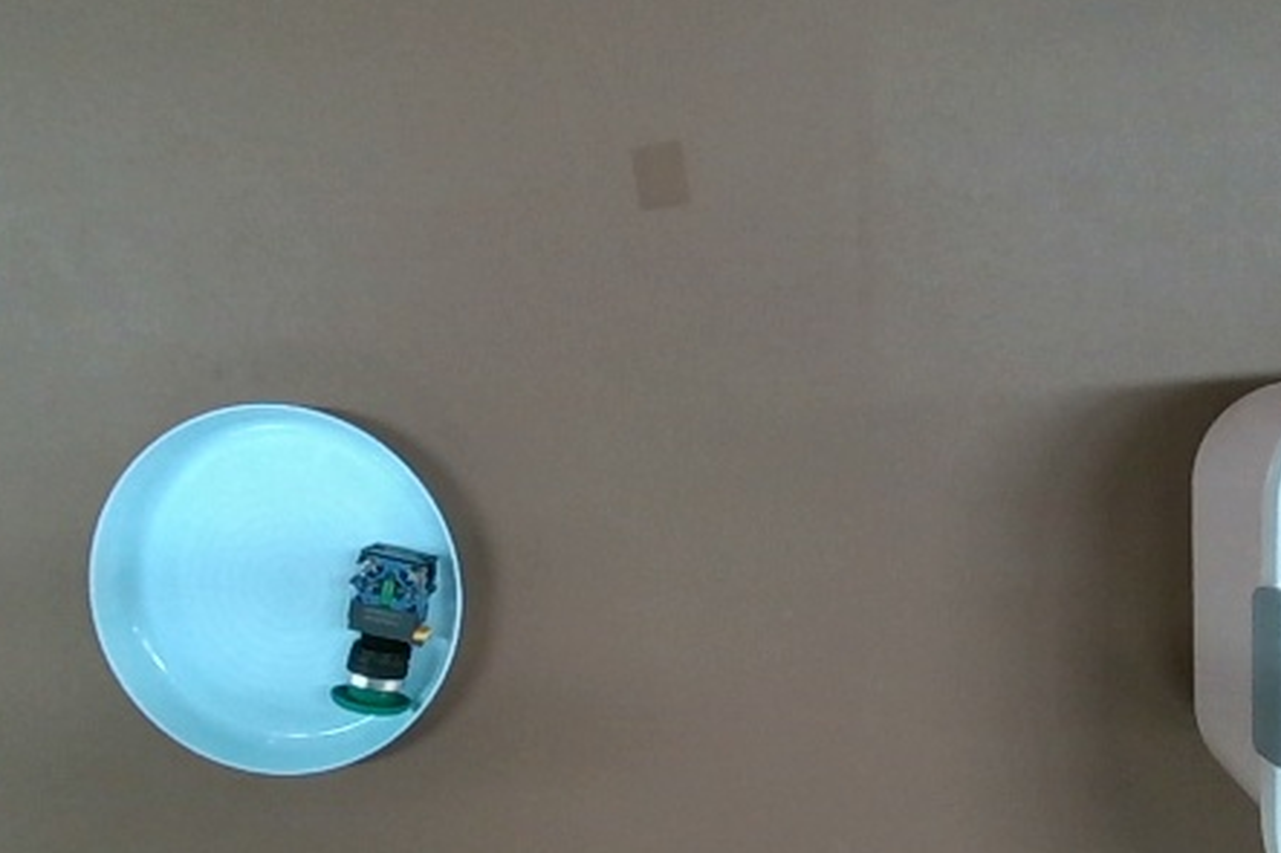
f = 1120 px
Q: Find the true width of the blue plate @ (x=232, y=533). Answer in inches. Number only.
A: 7.2
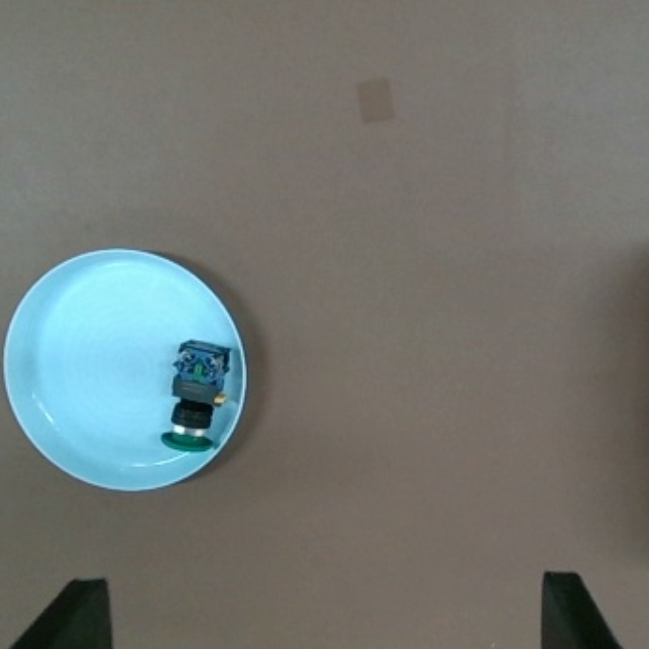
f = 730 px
Q: Find the true width of the pale blue plate @ (x=96, y=333). Answer in inches. Number only.
A: 7.2
